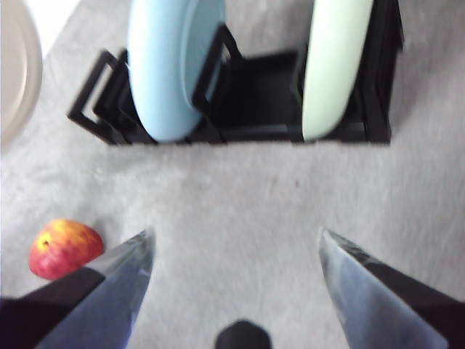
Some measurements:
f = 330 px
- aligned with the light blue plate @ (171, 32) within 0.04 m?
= Nope
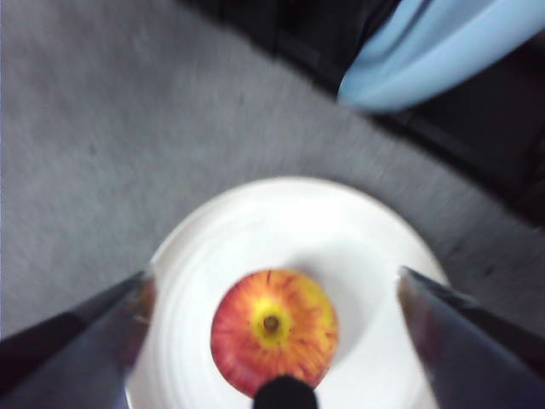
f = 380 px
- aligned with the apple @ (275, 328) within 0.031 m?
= Nope
